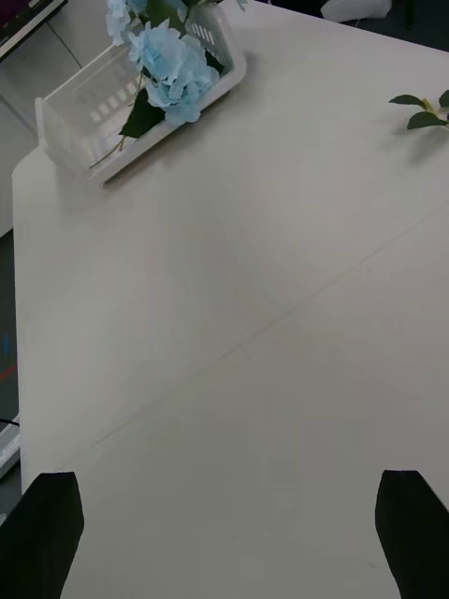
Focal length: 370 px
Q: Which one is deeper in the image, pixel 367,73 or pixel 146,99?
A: Pixel 146,99
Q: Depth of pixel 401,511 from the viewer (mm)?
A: 89 mm
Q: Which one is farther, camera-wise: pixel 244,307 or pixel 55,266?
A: Pixel 55,266
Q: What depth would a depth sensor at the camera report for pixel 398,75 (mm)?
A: 487 mm
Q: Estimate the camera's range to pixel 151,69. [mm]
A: 572 mm
